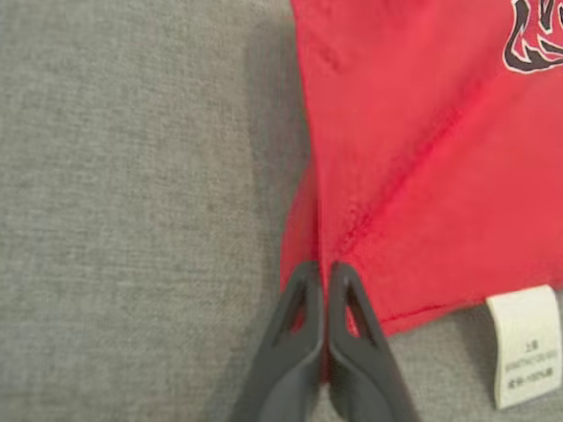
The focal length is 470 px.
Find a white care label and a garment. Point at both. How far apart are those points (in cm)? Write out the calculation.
White care label: at (525, 309), depth ≈ 13.3 cm
Garment: at (537, 155), depth ≈ 18.3 cm
Gap in the image plane ≈ 6.2 cm
Depth gap = 18.3 − 13.3 = 5.0 cm
Total distance = √(gap in the image plane² + depth gap²) = √(6.2² + 5.0²) = 8.0 cm
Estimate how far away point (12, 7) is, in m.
0.128
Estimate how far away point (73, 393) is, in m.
0.089
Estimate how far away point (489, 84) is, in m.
0.192
